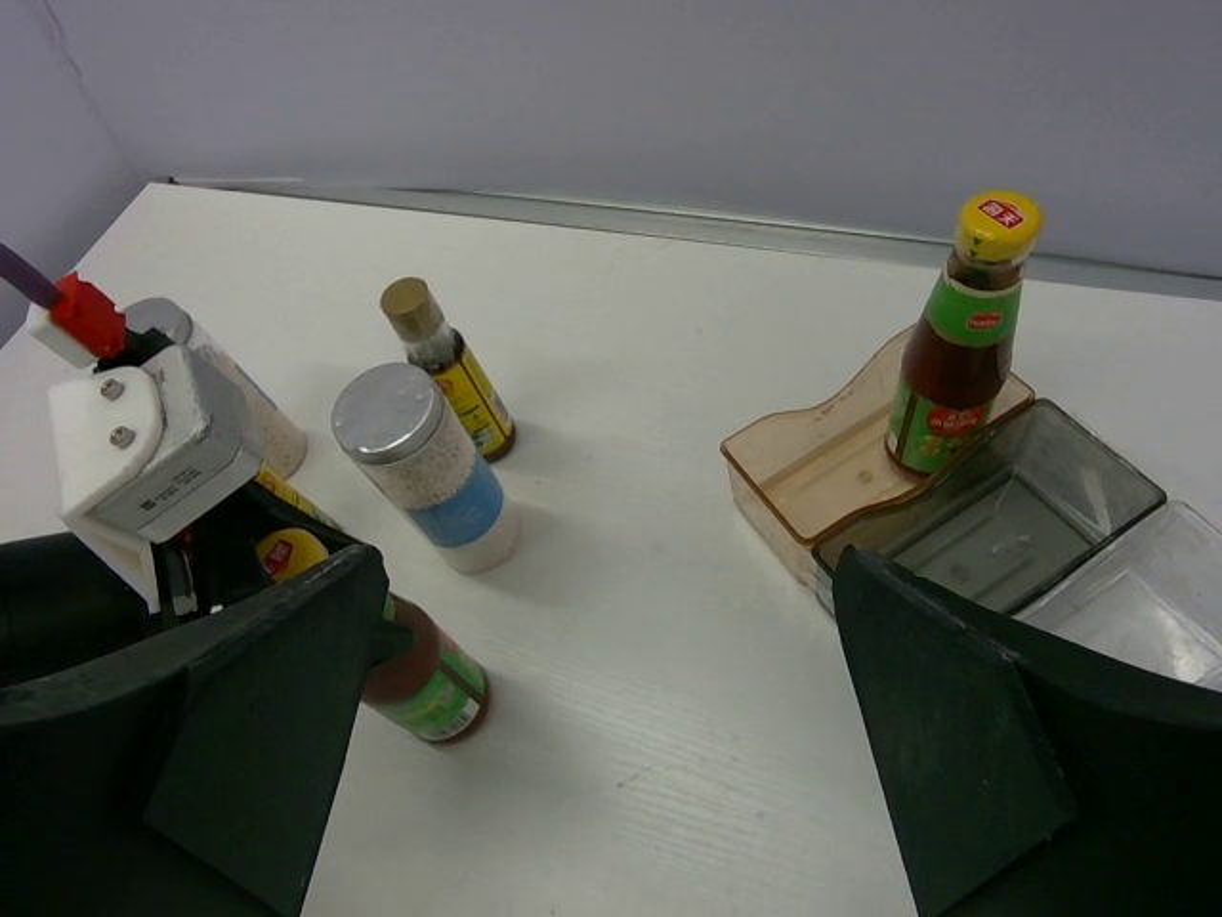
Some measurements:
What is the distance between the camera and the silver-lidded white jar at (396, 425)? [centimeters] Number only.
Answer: 37.5
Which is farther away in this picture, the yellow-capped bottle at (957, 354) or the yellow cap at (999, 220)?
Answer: yellow-capped bottle
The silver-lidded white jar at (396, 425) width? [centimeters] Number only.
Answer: 5.5
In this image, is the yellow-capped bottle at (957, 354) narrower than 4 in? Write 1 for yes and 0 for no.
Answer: 1
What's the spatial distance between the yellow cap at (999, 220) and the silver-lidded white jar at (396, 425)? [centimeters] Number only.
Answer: 28.9
